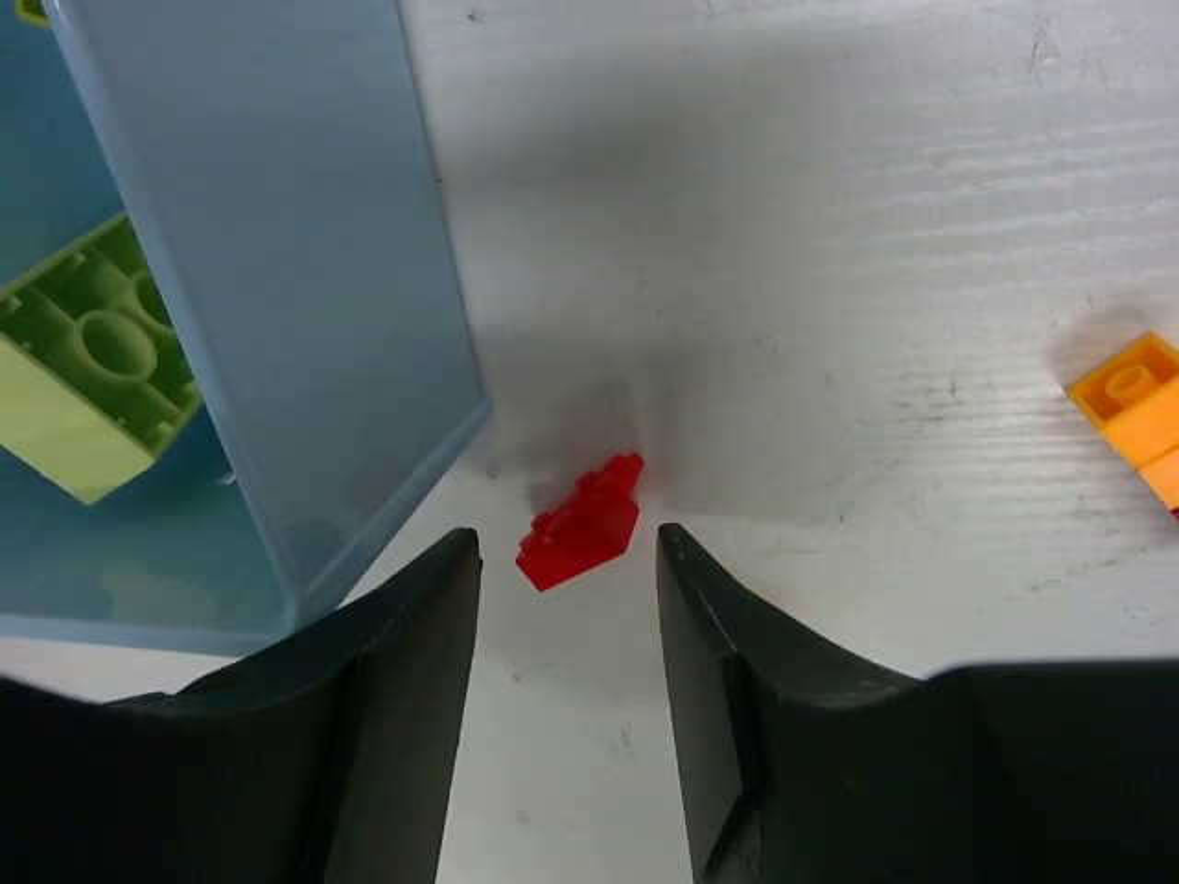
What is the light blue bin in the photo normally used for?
It is normally used for holding and storing items.
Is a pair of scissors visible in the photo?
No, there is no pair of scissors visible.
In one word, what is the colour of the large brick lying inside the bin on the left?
Green
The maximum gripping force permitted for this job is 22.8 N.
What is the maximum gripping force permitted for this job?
22.8 N
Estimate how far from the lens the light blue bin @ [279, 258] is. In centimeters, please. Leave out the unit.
9.4
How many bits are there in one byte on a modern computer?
Eight bits
